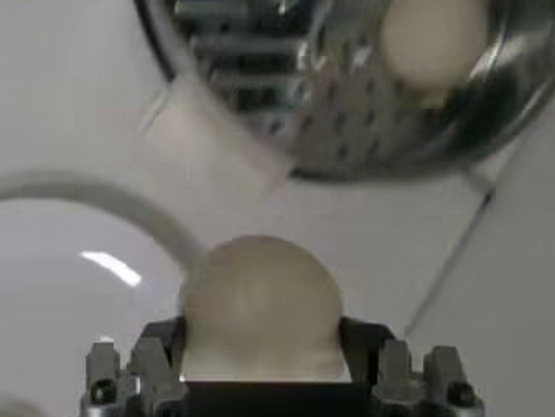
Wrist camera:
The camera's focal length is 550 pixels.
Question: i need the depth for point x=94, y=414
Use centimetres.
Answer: 13.8 centimetres

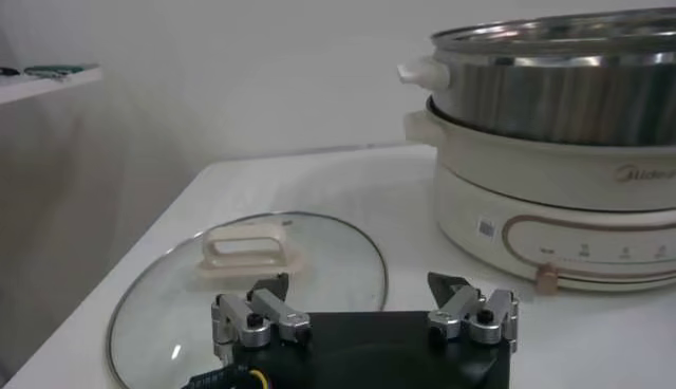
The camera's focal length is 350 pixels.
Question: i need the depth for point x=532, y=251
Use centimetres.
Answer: 30.9 centimetres

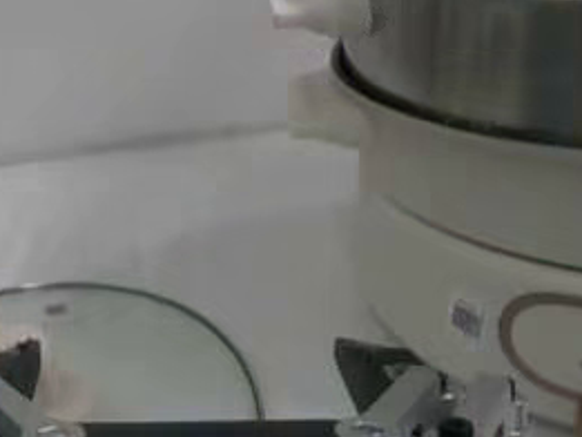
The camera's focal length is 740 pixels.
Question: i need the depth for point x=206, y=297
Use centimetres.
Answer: 47.7 centimetres

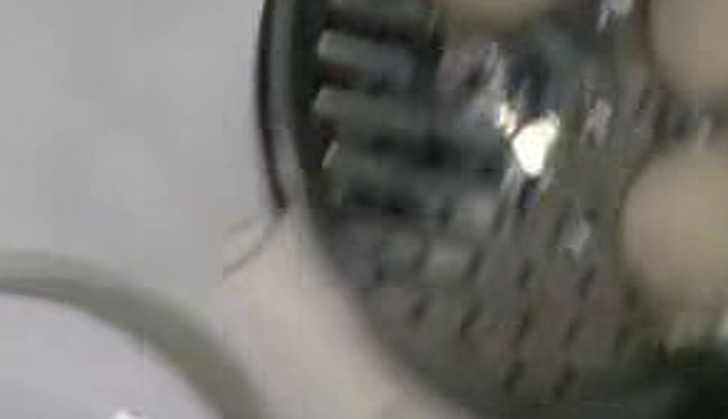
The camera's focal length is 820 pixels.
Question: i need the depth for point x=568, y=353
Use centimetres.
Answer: 36.4 centimetres

